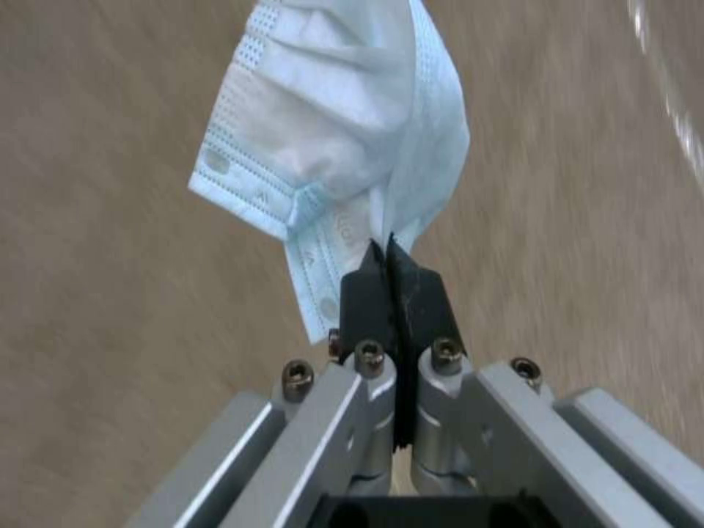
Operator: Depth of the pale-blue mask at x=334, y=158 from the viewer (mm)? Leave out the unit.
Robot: 131
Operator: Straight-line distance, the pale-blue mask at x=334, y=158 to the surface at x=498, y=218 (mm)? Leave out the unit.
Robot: 352
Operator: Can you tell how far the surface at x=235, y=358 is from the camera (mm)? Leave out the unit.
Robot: 316
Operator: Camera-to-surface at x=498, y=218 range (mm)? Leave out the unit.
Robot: 432
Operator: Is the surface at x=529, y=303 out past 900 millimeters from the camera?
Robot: No
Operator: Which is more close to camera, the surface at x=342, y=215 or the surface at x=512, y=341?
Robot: surface at x=342, y=215
